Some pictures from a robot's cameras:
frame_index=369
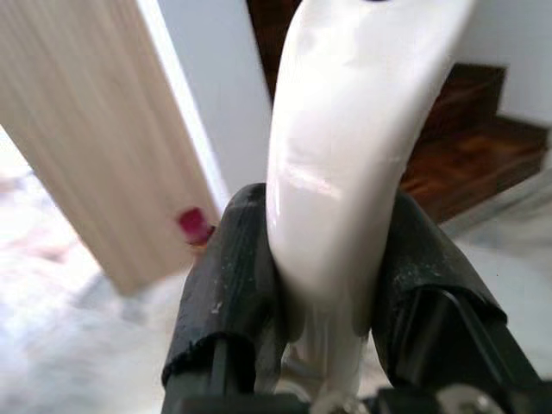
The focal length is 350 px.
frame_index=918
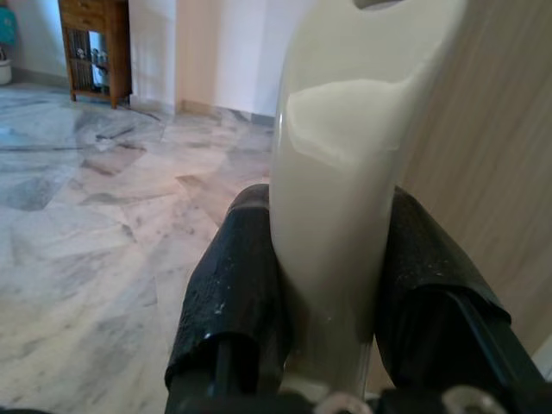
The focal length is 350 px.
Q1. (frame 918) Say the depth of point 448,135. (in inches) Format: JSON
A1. {"value_in": 22.0}

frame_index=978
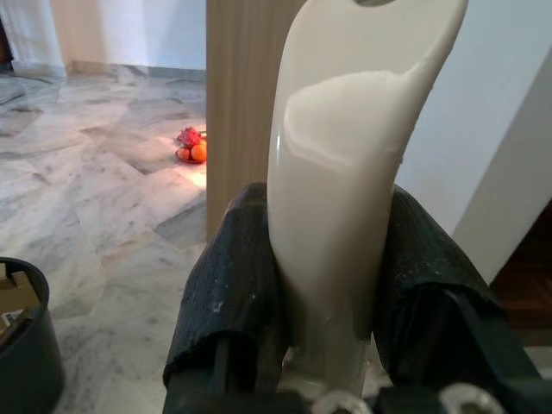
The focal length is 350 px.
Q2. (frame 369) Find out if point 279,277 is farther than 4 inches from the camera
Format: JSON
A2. {"value": false}

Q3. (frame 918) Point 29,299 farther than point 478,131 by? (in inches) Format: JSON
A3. {"value_in": 16.4}

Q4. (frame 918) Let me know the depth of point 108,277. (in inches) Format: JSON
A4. {"value_in": 42.5}

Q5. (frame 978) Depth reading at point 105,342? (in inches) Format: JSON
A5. {"value_in": 33.8}

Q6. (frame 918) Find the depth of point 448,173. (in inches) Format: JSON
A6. {"value_in": 23.1}

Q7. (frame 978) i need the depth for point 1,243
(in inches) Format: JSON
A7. {"value_in": 43.1}

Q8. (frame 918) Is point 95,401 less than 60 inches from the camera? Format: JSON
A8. {"value": true}

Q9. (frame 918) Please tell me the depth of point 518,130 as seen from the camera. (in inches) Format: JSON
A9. {"value_in": 21.0}

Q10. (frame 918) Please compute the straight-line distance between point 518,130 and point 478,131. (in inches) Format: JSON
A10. {"value_in": 2.2}

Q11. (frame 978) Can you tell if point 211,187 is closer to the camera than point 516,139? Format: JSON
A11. {"value": false}

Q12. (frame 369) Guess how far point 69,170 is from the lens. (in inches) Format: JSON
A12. {"value_in": 40.4}

